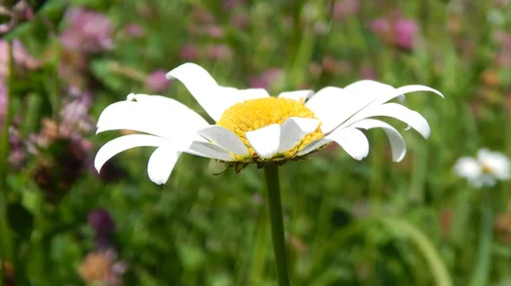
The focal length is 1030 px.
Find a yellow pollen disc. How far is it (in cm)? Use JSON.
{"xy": [266, 118], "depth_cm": 14.3}
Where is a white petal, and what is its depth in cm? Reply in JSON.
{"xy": [355, 101], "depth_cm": 14.6}
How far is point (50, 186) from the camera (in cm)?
17.6
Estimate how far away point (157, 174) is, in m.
0.125
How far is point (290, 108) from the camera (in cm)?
14.6
